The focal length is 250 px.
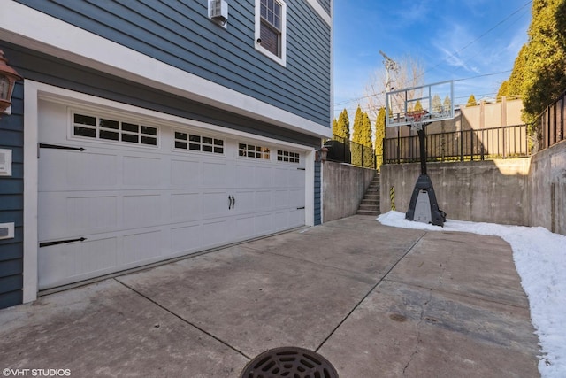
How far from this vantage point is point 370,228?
21.7 feet

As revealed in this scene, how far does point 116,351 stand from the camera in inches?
70.6

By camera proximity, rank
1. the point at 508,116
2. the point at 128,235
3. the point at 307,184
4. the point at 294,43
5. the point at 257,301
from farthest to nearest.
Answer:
the point at 508,116 → the point at 307,184 → the point at 294,43 → the point at 128,235 → the point at 257,301

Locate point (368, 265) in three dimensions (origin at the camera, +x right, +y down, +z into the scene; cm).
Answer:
(125, 112, 373)

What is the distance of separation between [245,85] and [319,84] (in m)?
2.95

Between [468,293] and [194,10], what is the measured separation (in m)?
5.07

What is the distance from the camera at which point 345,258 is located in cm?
403

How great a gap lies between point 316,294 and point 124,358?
176 cm

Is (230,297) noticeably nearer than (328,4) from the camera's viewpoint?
Yes

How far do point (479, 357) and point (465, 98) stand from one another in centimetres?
1945

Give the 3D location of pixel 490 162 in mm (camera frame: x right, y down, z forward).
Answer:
(5910, -756, 7242)

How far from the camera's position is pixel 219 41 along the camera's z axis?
405 cm

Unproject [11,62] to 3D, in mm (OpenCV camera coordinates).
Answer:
(-2564, -1196, 2404)

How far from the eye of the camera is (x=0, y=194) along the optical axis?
7.72 ft

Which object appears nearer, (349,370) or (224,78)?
(349,370)

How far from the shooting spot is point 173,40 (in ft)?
11.3

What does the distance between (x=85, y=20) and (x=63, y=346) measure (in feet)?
10.0

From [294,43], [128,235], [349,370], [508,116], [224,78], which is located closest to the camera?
[349,370]

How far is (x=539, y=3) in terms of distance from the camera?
5273 mm

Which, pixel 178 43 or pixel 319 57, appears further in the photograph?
pixel 319 57

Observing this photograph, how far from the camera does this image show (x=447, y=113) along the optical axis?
22.0 feet

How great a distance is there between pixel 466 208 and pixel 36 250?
9373 mm

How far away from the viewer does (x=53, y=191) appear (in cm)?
276
